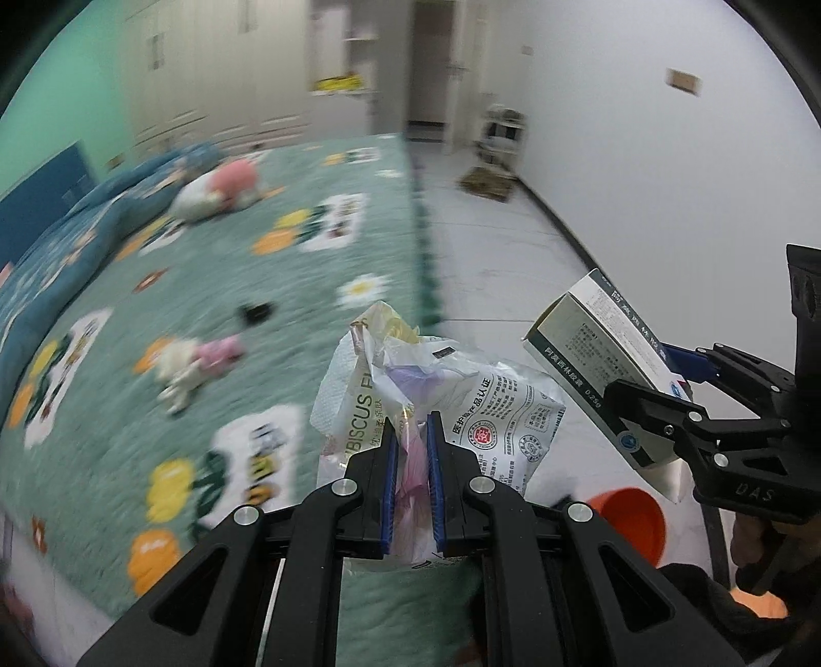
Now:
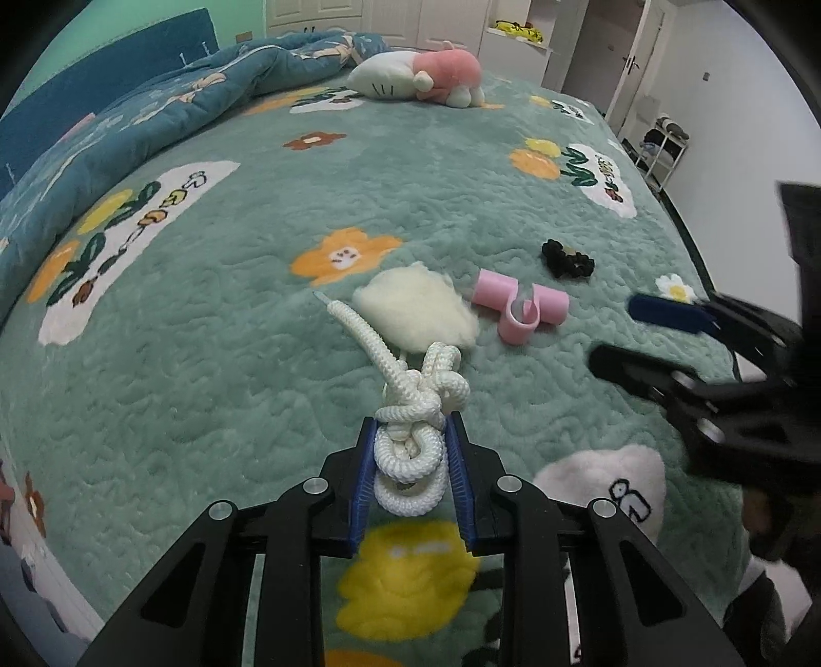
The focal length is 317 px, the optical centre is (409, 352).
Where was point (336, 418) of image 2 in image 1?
[146, 427]
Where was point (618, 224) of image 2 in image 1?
[323, 259]
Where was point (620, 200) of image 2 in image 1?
[341, 235]
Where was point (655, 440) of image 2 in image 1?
[294, 399]
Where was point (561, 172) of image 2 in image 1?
[293, 238]
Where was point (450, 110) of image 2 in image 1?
[236, 215]
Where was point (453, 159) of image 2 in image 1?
[218, 267]
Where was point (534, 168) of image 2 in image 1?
[270, 246]
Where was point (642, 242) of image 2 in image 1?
[341, 263]
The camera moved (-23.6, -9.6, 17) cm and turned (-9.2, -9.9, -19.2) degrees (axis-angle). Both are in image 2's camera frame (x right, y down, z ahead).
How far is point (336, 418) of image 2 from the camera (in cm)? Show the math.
Match in image 1: (146, 427)
Lens distortion: too large to triangulate
Depth ~ 16.7 cm
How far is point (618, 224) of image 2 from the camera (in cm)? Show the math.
Match in image 1: (323, 259)
Lens distortion: too large to triangulate
Depth ~ 29.0 cm
